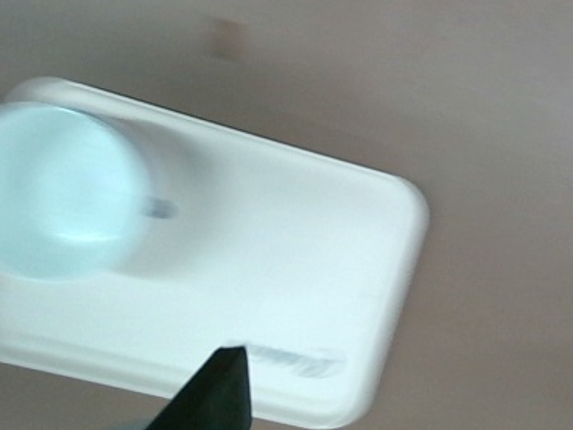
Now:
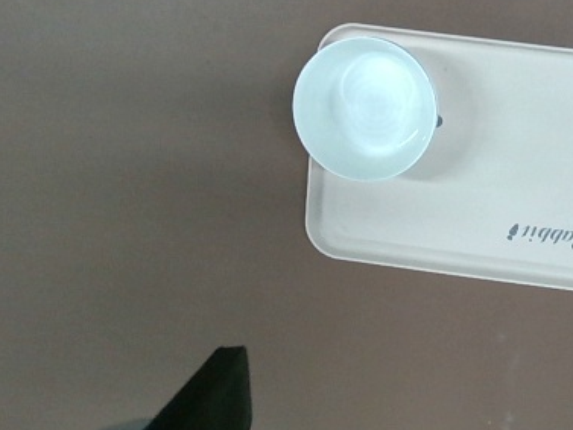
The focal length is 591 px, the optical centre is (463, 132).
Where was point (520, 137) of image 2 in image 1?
[258, 243]
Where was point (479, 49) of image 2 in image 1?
[225, 136]
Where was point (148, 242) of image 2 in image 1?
out of view
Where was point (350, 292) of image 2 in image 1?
[11, 403]
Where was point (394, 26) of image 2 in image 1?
[125, 91]
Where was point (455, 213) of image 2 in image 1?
[166, 320]
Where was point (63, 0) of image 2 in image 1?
out of view
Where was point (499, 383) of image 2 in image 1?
out of view
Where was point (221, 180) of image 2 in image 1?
out of view
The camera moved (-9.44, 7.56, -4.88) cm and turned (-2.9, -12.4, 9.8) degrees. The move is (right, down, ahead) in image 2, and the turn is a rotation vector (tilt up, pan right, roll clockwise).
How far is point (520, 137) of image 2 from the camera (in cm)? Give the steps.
Same point in image 1: (258, 243)
Lens distortion: small
Corrected for the turn = (258, 243) rotated by (2.9, 12.4, -9.8) degrees = (412, 229)
Disparity in x = 412 - 520 = -108 px
Pixels from centre = 412 - 463 = -51 px
Depth = (focal length * move right - pixels from centre * move ahead) / disparity = (591 * (-9.44) - (-51) * (-4.88)) / (-108) = (-5579.04 - 248.88) / (-108) = -5827.92 / (-108) = 54.0 cm
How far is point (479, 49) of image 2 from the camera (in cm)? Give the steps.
Same point in image 1: (225, 136)
Lens distortion: small
Corrected for the turn = (225, 136) rotated by (2.9, 12.4, -9.8) degrees = (365, 134)
Disparity in x = 365 - 479 = -114 px
Pixels from centre = 365 - 463 = -98 px
Depth = (focal length * move right - pixels from centre * move ahead) / disparity = (591 * (-9.44) - (-98) * (-4.88)) / (-114) = (-5579.04 - 478.24) / (-114) = -6057.28 / (-114) = 53.1 cm
